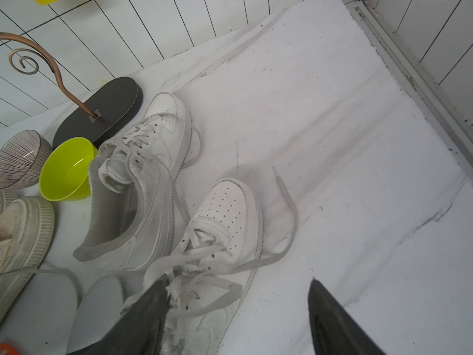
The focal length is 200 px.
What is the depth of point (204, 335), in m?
0.201
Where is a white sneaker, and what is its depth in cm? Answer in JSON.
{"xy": [135, 167], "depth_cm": 25.0}
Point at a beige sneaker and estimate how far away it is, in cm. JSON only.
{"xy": [9, 247], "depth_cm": 32.4}
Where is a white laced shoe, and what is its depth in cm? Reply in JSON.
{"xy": [210, 266], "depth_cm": 22.5}
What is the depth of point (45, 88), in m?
0.475
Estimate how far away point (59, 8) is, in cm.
36.8
